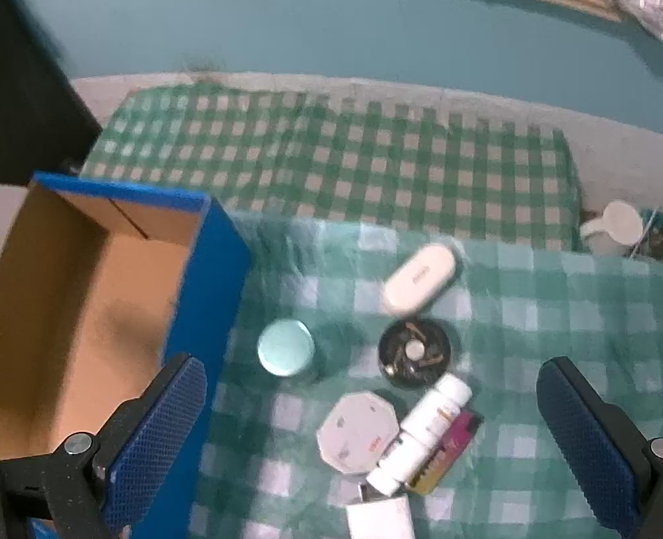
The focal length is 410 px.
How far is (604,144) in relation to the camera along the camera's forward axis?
2.556 feet

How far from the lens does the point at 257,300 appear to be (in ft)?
1.218

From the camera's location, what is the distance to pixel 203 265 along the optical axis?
28.8 centimetres

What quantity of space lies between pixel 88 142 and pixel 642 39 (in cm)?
154.4

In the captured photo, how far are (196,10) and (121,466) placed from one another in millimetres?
905

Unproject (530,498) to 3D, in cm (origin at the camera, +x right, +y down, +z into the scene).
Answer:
(16.1, 19.6, 27.6)

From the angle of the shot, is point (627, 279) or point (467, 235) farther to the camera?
point (467, 235)

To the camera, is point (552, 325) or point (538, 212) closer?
point (552, 325)

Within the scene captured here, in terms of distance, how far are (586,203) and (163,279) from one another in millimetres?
1104

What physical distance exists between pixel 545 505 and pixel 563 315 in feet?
0.569

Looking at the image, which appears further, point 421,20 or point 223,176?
point 223,176

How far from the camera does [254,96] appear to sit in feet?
2.950

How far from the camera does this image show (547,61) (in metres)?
0.635

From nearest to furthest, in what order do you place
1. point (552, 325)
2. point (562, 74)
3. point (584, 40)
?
point (552, 325), point (584, 40), point (562, 74)

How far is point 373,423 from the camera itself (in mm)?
301

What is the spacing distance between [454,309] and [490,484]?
6.20 inches

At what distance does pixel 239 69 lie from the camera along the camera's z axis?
872mm

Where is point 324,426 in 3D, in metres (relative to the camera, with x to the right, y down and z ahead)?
(-0.007, 0.122, 0.305)

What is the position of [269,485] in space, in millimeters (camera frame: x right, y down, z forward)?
(-55, 181, 309)

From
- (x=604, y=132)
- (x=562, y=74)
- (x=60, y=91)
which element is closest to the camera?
(x=562, y=74)

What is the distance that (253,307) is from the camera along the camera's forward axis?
36.9 cm

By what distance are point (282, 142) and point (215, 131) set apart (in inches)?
7.55

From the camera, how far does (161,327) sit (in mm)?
371
